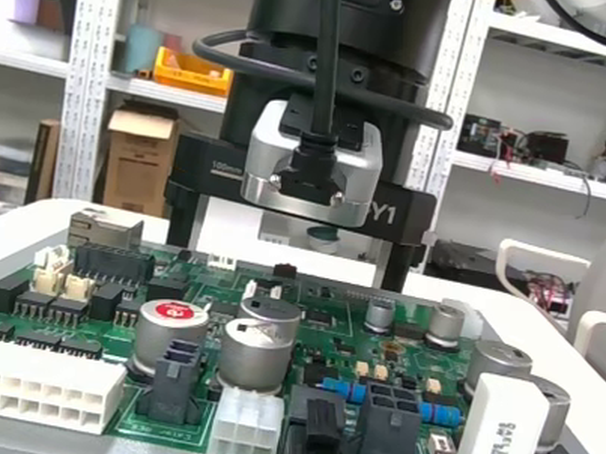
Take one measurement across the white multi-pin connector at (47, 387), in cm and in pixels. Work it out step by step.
Real size ≈ 1.6 cm
Edge pixels: (40, 425), (54, 354)
Size in pixels = √((54 - 40)² + (425 - 354)²) = 72 px
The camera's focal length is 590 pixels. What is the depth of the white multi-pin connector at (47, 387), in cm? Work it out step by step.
Depth = focal length × real size / size in pixels = 590 × 1.6 / 72 = 13.1 cm
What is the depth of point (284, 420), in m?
0.145
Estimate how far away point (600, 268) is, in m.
1.411
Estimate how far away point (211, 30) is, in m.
2.602
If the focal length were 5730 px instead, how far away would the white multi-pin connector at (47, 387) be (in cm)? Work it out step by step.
Depth = focal length × real size / size in pixels = 5730 × 1.6 / 72 = 127.3 cm
